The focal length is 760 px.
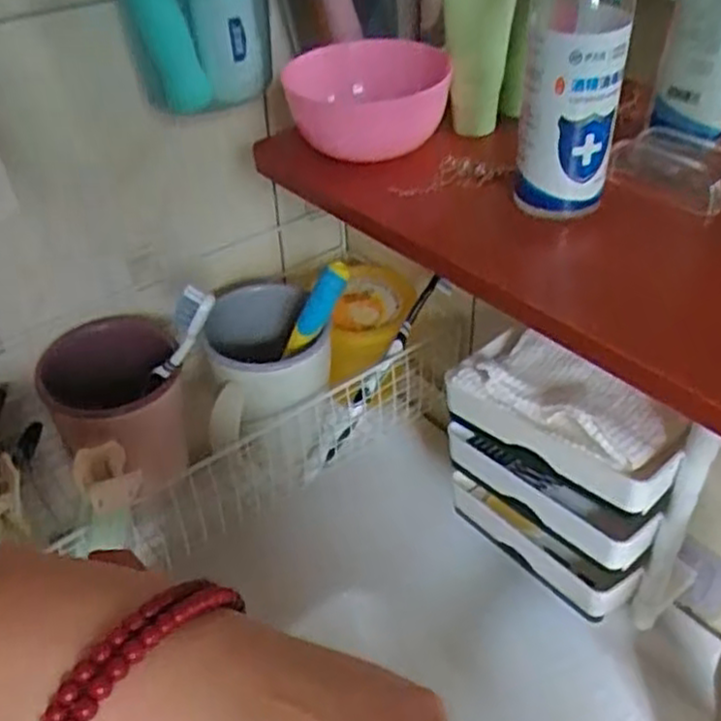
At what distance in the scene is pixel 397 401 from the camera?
1.710 feet

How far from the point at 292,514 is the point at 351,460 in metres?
0.06

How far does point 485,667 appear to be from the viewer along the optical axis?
0.48 meters

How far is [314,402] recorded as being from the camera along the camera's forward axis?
0.47 metres

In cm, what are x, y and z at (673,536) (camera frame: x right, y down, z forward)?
(16.1, 9.1, 39.0)

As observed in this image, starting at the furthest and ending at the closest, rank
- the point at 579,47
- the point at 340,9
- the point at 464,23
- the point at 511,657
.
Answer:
the point at 511,657 > the point at 340,9 > the point at 464,23 > the point at 579,47

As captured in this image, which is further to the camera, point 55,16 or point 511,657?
point 511,657

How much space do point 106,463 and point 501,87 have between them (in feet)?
0.92

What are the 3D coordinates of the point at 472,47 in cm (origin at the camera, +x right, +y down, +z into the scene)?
(5.3, -14.8, 35.7)

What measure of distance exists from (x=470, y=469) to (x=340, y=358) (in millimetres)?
117

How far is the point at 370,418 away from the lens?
51.7 cm

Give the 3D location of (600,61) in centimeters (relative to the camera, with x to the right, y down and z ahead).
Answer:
(8.8, -11.0, 27.8)

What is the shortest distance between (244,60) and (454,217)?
128 mm

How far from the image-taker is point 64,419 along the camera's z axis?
41.7cm

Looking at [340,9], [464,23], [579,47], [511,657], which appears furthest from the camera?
[511,657]

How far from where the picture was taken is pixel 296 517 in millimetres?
522

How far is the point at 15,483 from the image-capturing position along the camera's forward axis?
389 millimetres

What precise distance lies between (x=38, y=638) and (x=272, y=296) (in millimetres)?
333

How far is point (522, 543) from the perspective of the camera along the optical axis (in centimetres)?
46.1

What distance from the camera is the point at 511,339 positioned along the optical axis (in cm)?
43.3

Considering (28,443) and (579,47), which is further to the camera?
(28,443)

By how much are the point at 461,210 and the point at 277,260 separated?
0.22 meters
